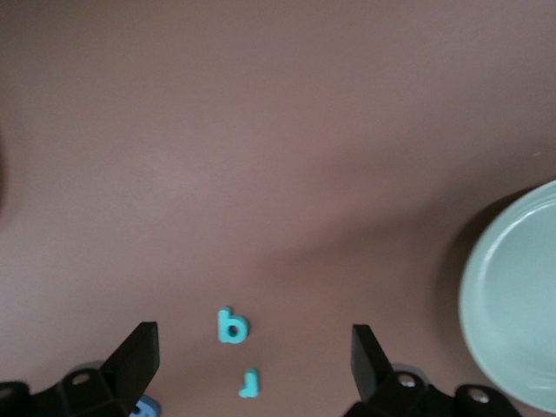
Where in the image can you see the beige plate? no beige plate visible
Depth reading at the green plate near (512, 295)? 277 millimetres
